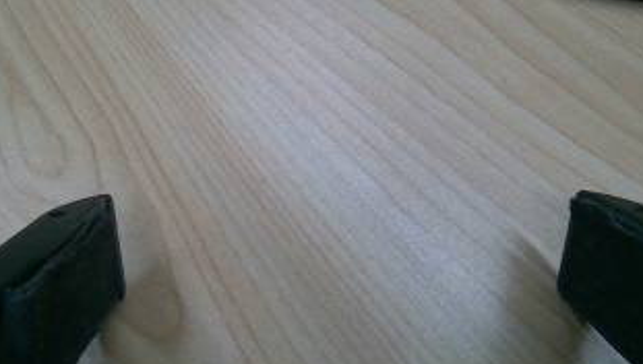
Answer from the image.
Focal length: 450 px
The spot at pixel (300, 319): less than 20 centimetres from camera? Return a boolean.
true
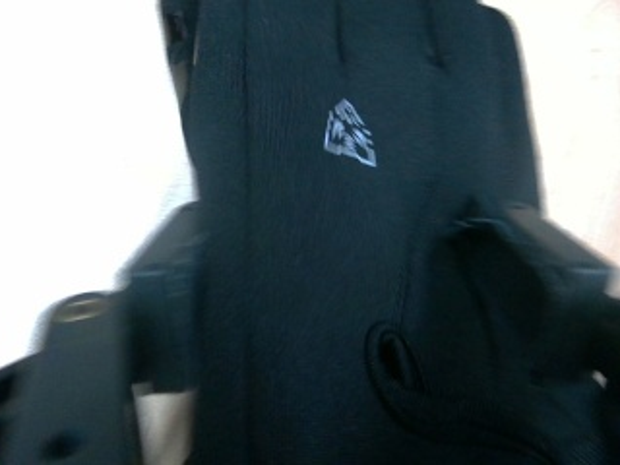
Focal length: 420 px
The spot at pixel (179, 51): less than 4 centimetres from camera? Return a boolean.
false
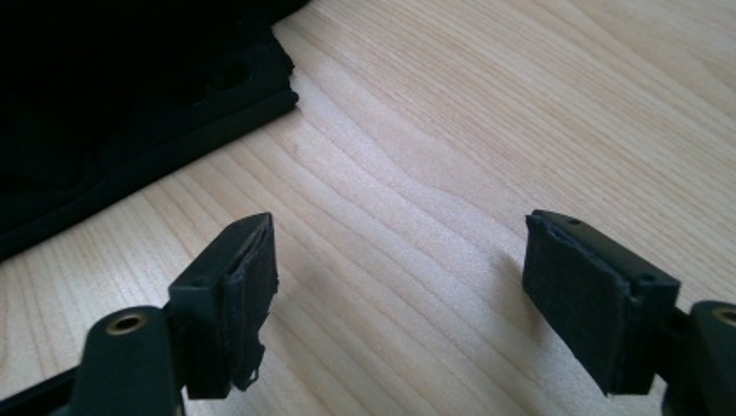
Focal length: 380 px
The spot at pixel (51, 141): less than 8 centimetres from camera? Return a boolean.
false
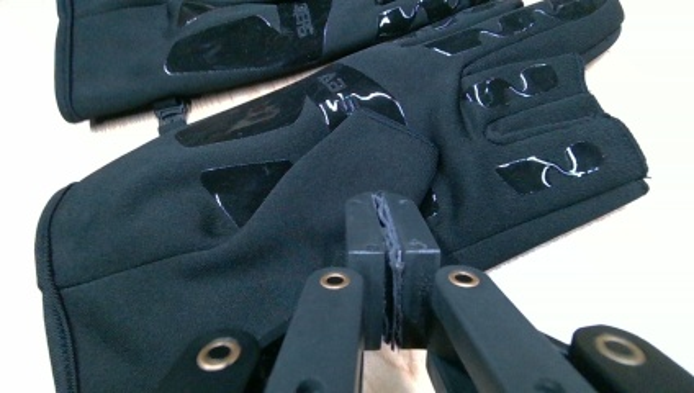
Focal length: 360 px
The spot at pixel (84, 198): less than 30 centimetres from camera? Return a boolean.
true
